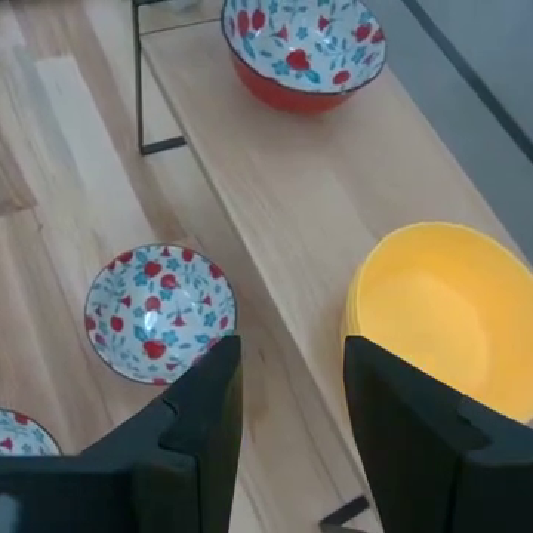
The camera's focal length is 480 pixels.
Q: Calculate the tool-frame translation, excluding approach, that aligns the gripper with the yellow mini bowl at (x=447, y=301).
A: right 11.8 cm / down 7.2 cm
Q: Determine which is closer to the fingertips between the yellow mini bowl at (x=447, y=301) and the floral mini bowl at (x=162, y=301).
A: the yellow mini bowl
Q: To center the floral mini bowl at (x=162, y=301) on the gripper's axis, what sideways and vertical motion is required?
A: left 8.9 cm / down 12.6 cm
